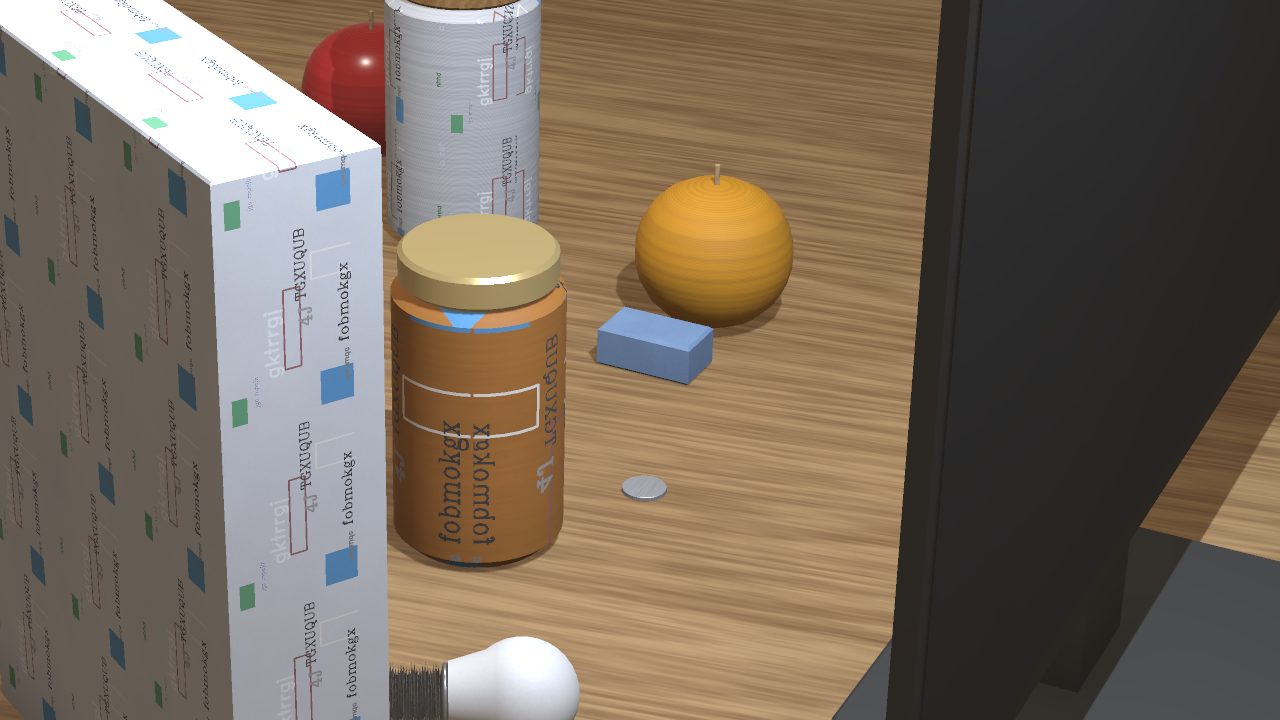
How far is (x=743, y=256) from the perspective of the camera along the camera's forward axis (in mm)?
1386

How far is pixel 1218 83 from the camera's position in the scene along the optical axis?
107.5 centimetres

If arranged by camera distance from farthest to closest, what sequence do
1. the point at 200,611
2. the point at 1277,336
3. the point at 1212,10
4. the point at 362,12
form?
the point at 362,12 > the point at 1277,336 > the point at 1212,10 > the point at 200,611

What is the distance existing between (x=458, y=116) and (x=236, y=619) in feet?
1.887

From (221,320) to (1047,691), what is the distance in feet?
1.342

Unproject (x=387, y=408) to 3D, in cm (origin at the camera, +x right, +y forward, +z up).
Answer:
(-11.6, 134.5, -2.2)

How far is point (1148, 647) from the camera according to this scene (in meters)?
1.162

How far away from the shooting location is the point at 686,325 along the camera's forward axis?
4.545 ft

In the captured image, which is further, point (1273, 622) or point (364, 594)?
point (1273, 622)

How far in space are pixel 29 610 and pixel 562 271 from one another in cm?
46.6

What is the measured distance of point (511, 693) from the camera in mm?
1078

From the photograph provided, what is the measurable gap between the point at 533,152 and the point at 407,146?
0.066 m

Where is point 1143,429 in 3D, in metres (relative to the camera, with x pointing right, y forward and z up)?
(0.188, 1.088, -0.026)

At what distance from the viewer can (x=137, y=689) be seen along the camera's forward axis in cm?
100.2

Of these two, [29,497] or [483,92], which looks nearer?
[29,497]

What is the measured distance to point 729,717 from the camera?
1.128m

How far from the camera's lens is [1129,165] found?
976mm
